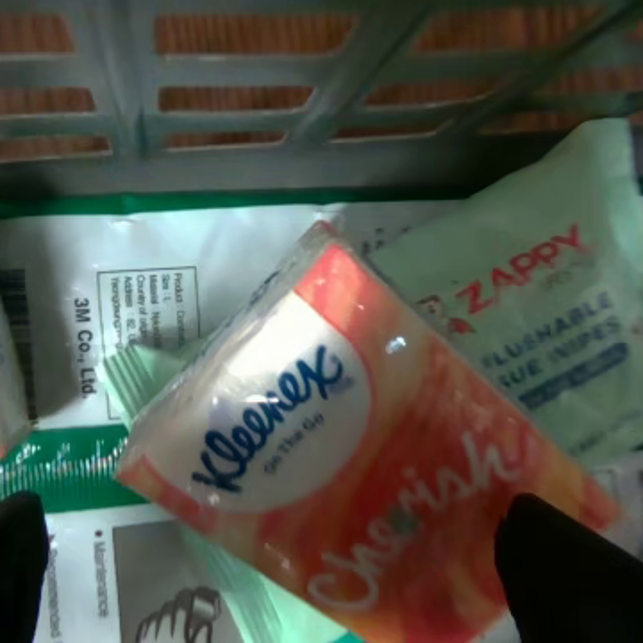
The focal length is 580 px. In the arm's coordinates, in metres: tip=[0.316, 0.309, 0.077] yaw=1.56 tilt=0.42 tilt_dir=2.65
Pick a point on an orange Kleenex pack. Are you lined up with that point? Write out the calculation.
Orange Kleenex pack: pixel (356, 447)
Going straight down, the gripper lands at: (263, 527)
Offset right in the image: about 0.014 m
Offset up in the image: about 0.014 m
Image right, in the arm's axes = (cos(yaw), sin(yaw)) = (cos(1.56), sin(1.56)) = (0.011, 1.000)
Image up, in the arm's axes = (-sin(yaw), cos(yaw)) = (-1.000, 0.011)
Move = offset right * image right + offset up * image up = 0.014 * (0.011, 1.000) + 0.014 * (-1.000, 0.011) = (-0.014, 0.014) m
Goal = tip + move = (0.316, 0.309) + (-0.014, 0.014) = (0.302, 0.323) m
Distance to move = sqrt((-0.014)^2 + 0.014^2) = 0.01980 m
Lined up (within 0.02 m)? 0.01980 < 0.02, so yes
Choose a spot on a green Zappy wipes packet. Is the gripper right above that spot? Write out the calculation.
Green Zappy wipes packet: pixel (542, 306)
Going straight down, the gripper lands at: (263, 527)
Offset right in the image: about 0.067 m
Offset up in the image: about 0.035 m
Image right, in the arm's axes = (cos(yaw), sin(yaw)) = (cos(1.56), sin(1.56)) = (0.011, 1.000)
Image up, in the arm's axes = (-sin(yaw), cos(yaw)) = (-1.000, 0.011)
Move = offset right * image right + offset up * image up = 0.067 * (0.011, 1.000) + 0.035 * (-1.000, 0.011) = (-0.034, 0.067) m
Goal = tip + move = (0.316, 0.309) + (-0.034, 0.067) = (0.282, 0.376) m
Distance to move = sqrt((-0.034)^2 + 0.067^2) = 0.075 m
Lined up (within 0.02 m)? 0.075 >= 0.02, so no
